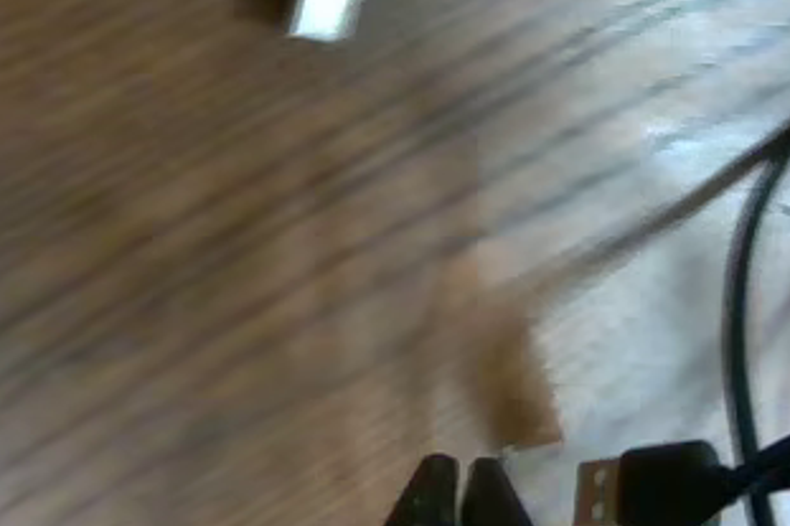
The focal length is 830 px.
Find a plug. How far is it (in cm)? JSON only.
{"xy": [643, 494], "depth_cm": 15.5}
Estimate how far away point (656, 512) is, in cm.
15.4
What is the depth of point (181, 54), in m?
0.099
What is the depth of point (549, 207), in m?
0.132
